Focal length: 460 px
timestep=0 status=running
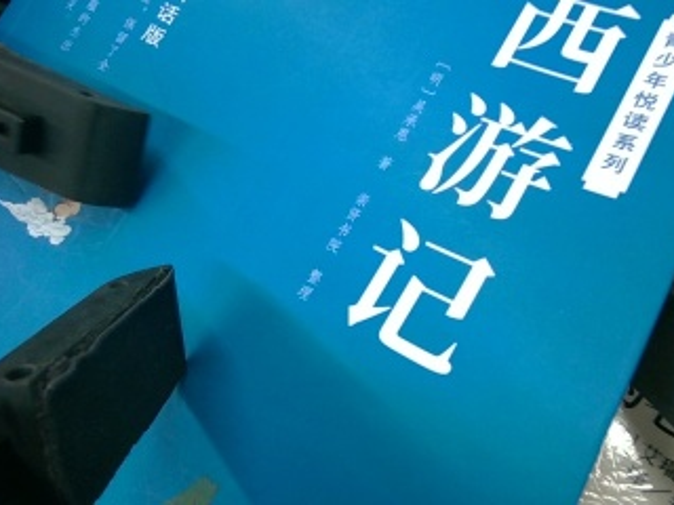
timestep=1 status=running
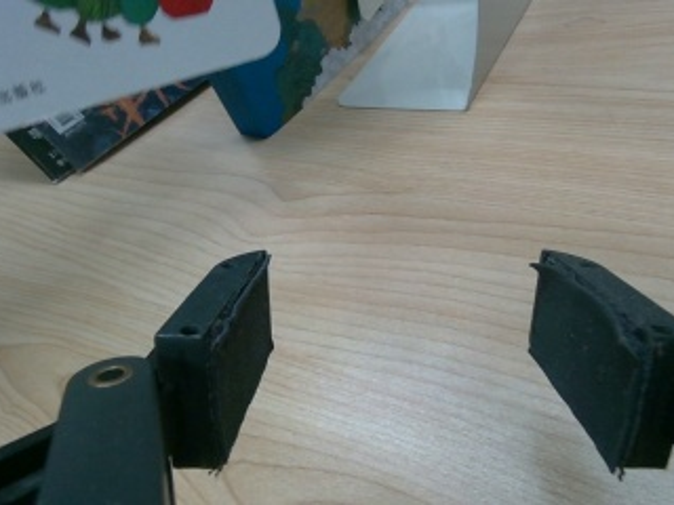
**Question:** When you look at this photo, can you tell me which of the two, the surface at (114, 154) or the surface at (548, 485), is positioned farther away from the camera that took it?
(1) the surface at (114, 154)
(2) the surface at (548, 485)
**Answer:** 1

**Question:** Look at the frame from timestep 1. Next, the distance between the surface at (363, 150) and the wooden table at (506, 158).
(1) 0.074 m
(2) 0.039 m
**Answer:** 1

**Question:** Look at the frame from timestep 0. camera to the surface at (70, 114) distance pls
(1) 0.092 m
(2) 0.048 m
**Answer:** 1

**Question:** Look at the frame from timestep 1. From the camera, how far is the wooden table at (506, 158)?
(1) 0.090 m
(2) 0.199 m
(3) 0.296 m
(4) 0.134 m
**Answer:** 2

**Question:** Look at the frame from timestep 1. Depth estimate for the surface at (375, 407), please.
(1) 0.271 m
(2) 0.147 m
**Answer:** 2

